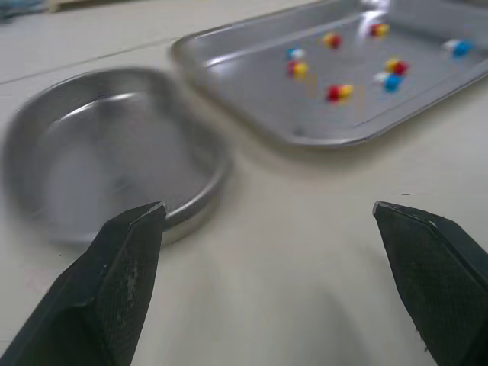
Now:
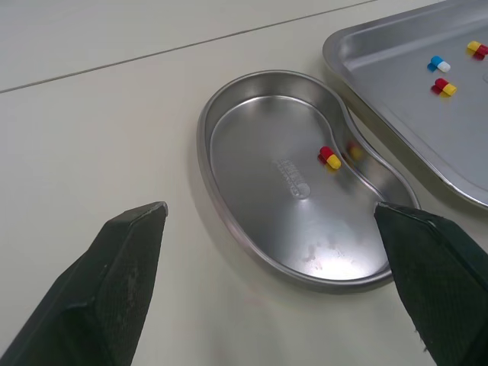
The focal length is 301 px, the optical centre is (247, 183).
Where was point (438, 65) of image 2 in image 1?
[293, 52]
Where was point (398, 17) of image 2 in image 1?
[252, 20]
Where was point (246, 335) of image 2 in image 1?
out of view
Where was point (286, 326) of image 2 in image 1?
hidden
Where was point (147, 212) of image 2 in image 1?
on the gripper
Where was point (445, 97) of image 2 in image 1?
[298, 76]
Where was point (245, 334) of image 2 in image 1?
out of view
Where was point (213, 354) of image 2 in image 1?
out of view
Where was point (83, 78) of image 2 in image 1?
out of view
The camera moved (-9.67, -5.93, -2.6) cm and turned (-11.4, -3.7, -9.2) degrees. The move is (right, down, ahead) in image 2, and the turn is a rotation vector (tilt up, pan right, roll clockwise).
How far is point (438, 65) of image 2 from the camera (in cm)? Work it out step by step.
Same point in image 1: (293, 52)
Lens distortion: small
Corrected for the turn = (293, 52) rotated by (11.4, 3.7, 9.2) degrees = (348, -17)
Shift in x = 348 - 438 = -90 px
Pixels from centre = 348 - 247 = 101 px
Depth = (focal length × move right - pixels from centre × move ahead) / shift = (301 × (-9.67) - 101 × (-2.6)) / (-90) = (-2910.67 - (-262.6)) / (-90) = -2648.07 / (-90) = 29.4 cm
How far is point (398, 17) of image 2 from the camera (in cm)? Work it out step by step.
Same point in image 1: (252, 20)
Lens distortion: small
Corrected for the turn = (252, 20) rotated by (11.4, 3.7, 9.2) degrees = (309, -64)
Shift in x = 309 - 398 = -89 px
Pixels from centre = 309 - 247 = 62 px
Depth = (focal length × move right - pixels from centre × move ahead) / shift = (301 × (-9.67) - 62 × (-2.6)) / (-89) = (-2910.67 - (-161.2)) / (-89) = -2749.47 / (-89) = 30.9 cm
